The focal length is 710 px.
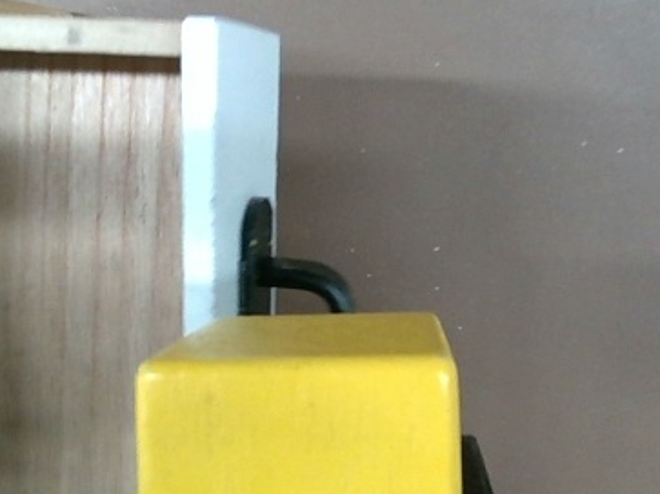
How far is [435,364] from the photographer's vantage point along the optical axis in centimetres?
10.7

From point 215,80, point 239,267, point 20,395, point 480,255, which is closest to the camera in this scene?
point 215,80

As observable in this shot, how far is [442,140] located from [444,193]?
0.090 feet

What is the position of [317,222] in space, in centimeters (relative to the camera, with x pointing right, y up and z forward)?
(-0.6, 1.3, 37.7)

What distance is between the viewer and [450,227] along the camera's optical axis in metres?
0.365

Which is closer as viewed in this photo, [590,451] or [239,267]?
[239,267]

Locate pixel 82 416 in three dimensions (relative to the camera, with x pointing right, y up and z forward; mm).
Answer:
(-96, -66, 282)

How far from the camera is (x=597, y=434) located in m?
0.376

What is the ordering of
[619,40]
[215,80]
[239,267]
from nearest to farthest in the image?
[215,80], [239,267], [619,40]

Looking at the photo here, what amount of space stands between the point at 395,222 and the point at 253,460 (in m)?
0.269

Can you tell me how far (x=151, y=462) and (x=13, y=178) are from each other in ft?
0.612

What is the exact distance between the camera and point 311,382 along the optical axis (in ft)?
0.353

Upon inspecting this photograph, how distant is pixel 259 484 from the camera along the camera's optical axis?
10.8 cm

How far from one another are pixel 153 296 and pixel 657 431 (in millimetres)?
273

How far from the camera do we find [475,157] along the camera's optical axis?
1.164 ft

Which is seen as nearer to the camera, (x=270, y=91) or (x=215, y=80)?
(x=215, y=80)

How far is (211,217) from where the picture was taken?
0.186m

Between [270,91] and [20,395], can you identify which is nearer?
[270,91]

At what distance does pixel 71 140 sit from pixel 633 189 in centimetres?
26.1

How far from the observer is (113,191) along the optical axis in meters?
0.259

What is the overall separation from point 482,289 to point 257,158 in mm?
198

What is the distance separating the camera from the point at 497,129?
1.148 ft

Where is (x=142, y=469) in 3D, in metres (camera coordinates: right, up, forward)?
(-0.028, -0.034, 0.111)
